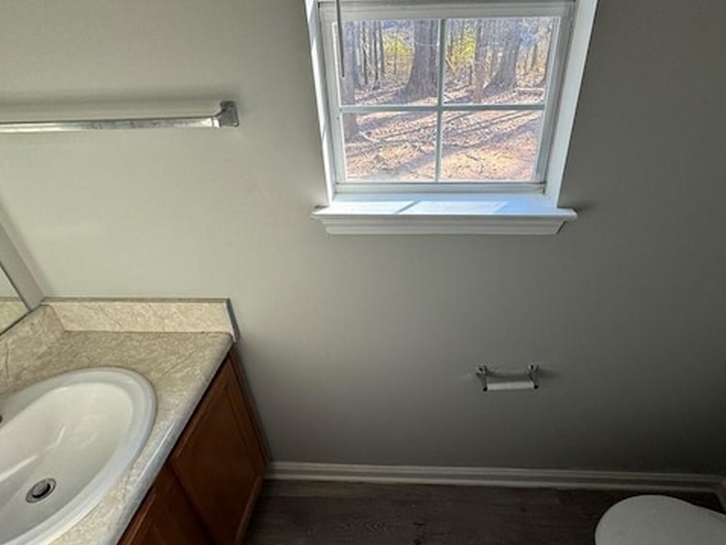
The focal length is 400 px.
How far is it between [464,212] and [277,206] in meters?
0.48

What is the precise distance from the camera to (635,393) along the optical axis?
1.30 metres

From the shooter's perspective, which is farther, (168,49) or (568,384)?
(568,384)

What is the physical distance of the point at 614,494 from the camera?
1600 mm

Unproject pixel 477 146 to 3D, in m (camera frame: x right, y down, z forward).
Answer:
(0.32, -0.35, 1.04)

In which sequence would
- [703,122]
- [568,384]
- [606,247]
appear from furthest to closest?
[568,384]
[606,247]
[703,122]

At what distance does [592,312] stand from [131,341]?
4.55ft

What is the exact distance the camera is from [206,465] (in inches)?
47.9

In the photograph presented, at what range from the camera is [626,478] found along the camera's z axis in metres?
1.58

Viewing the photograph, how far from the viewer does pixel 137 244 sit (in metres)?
1.15

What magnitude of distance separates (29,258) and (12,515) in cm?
64

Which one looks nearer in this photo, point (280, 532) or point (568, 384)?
point (568, 384)

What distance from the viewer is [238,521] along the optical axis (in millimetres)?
1464

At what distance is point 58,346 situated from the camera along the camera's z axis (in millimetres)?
1301

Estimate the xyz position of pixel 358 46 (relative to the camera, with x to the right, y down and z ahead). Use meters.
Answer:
(-0.01, -0.56, 0.94)

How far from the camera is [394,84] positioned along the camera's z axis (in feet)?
3.19

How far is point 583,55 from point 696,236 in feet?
1.87

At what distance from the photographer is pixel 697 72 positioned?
2.43 feet

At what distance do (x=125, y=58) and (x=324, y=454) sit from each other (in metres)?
1.49

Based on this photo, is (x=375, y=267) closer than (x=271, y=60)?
No

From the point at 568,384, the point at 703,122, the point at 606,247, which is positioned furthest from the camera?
the point at 568,384

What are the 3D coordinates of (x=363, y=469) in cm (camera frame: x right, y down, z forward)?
(1, 80, 172)

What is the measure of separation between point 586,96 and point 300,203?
72 cm
